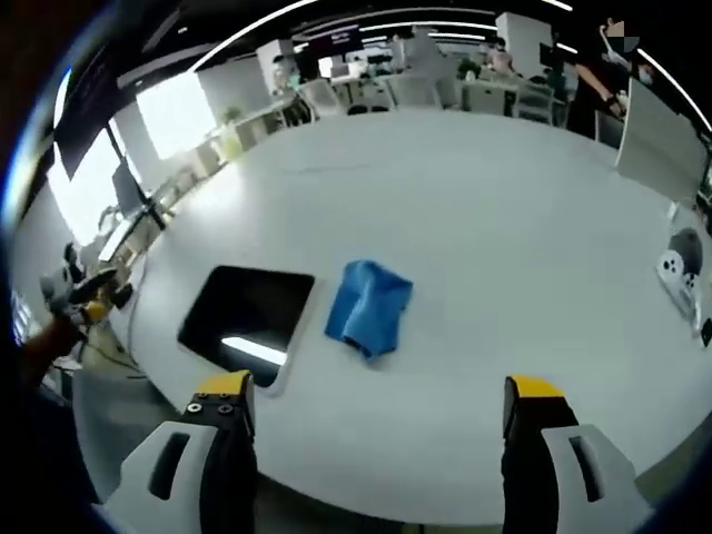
The estimated width of the blue cleaning cloth is 0.08 m.
